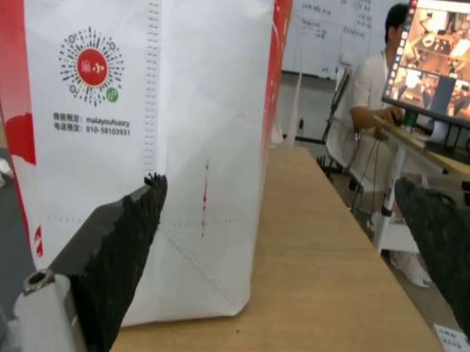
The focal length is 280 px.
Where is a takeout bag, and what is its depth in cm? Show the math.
Position in the image: (128, 80)
Endpoints: (10, 153), (266, 153)
Apparent size = 266 - 10 = 256 px
Real size ~ 22.9 cm
Depth = focal length * real size / apparent size = 280 * 22.9 / 256 = 25.0 cm
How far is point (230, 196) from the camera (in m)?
0.277
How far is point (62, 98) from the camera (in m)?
0.222
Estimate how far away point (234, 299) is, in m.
0.317
